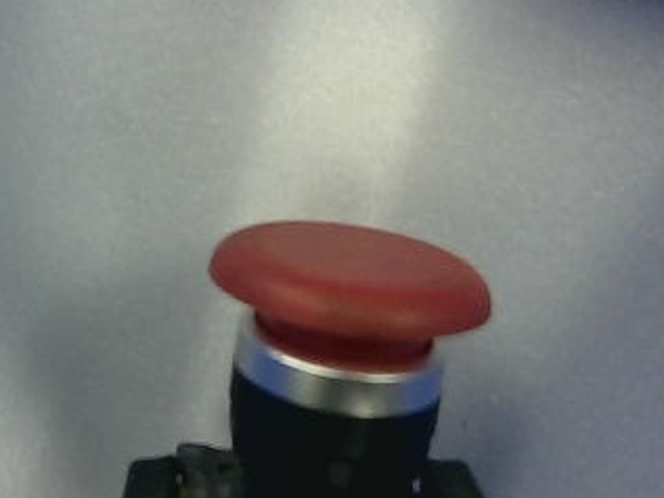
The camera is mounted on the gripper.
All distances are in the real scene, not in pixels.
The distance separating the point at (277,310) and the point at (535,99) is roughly 6.0cm.
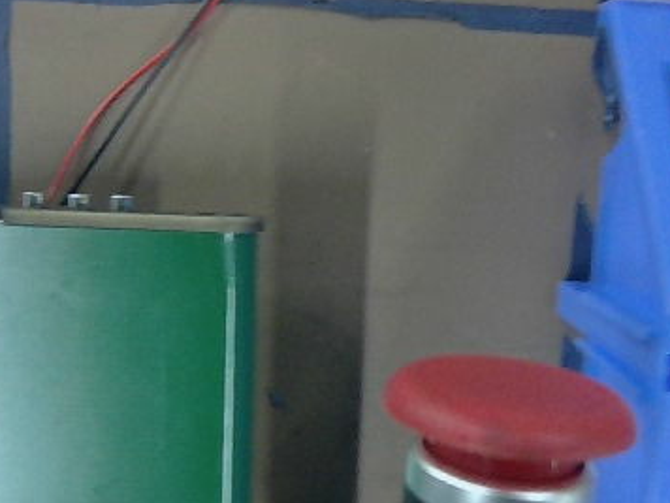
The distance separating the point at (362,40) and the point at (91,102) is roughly 11.0cm.
